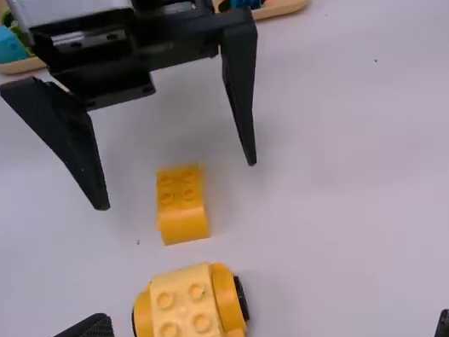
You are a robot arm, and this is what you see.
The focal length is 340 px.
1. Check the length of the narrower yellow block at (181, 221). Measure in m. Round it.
approx. 0.05 m
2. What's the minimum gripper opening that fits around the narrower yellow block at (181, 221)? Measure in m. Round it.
approx. 0.03 m
